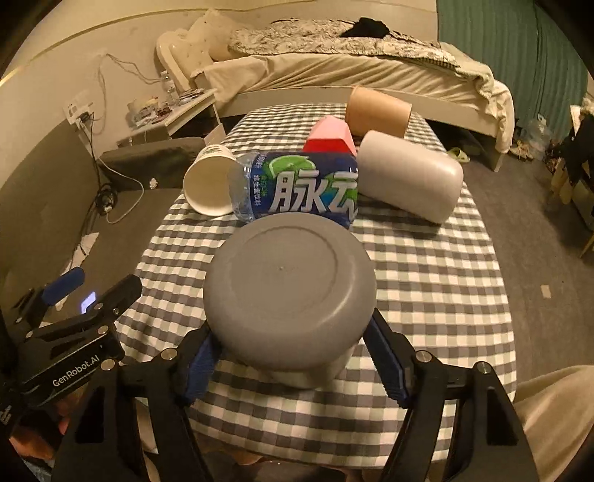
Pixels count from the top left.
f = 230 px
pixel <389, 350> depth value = 79 millimetres
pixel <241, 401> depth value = 132 millimetres
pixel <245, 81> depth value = 1001 millimetres
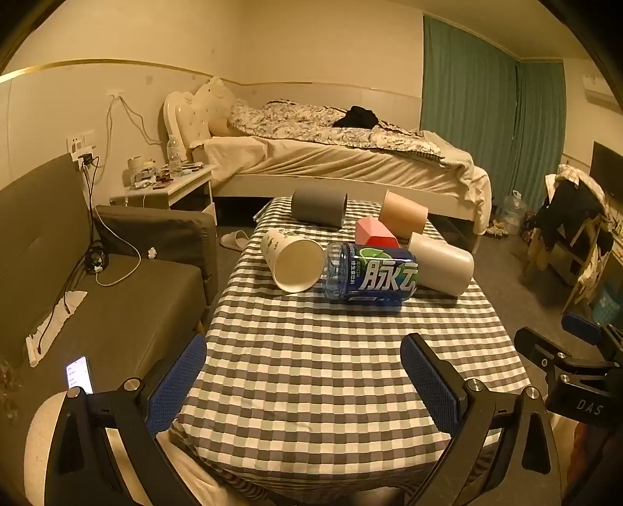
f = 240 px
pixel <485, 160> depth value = 2285 millimetres
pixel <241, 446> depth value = 147 millimetres
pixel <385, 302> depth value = 294 millimetres
